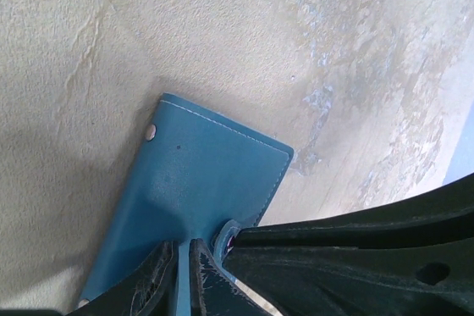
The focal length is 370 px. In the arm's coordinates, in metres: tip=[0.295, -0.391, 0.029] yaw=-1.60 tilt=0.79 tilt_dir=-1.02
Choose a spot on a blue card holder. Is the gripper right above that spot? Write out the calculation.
Blue card holder: at (201, 174)
Spot straight below the gripper: (153, 226)
Error right in the image ~ 0.014 m
Error up in the image ~ 0.026 m
Image right, in the arm's axes = (cos(yaw), sin(yaw)) = (cos(-1.60), sin(-1.60)) = (-0.029, -1.000)
Image up, in the arm's axes = (-sin(yaw), cos(yaw)) = (1.000, -0.029)
Move = error right * image right + error up * image up = 0.014 * (-0.029, -1.000) + 0.026 * (1.000, -0.029) = (0.026, -0.015) m
Goal = tip + move = (0.295, -0.391) + (0.026, -0.015) = (0.321, -0.406) m
Distance to move = sqrt(0.026**2 + (-0.015)**2) = 0.030 m
Lined up (within 0.02 m)? 0.030 >= 0.02, so no
